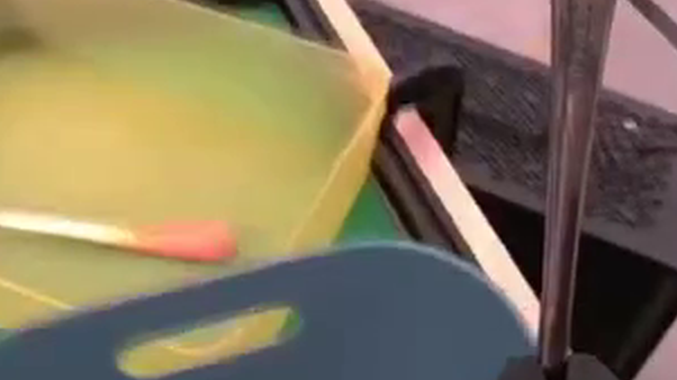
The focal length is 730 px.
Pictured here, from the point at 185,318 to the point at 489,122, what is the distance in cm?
65.9

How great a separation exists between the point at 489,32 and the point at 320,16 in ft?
4.746

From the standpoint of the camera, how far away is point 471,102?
870 mm

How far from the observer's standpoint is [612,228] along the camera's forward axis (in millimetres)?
747

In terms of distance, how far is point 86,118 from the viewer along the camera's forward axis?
449mm

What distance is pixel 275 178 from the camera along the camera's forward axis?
422mm

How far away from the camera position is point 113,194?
0.416 meters

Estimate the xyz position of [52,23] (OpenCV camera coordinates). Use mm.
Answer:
(-161, -94, 465)

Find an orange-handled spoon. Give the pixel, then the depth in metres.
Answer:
[25,221], 0.398 metres

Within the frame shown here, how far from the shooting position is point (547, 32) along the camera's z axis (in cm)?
185.7

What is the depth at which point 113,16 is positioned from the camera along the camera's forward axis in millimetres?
446

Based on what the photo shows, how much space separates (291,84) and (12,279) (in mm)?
170

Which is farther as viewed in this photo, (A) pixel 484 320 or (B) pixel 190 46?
(B) pixel 190 46

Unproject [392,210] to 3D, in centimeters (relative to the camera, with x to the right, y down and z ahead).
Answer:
(3.0, 1.1, 39.9)

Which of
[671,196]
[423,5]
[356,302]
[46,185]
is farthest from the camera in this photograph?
[423,5]

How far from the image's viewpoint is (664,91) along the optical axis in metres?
1.741

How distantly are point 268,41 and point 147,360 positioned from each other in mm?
203

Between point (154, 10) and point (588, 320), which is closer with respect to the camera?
point (154, 10)
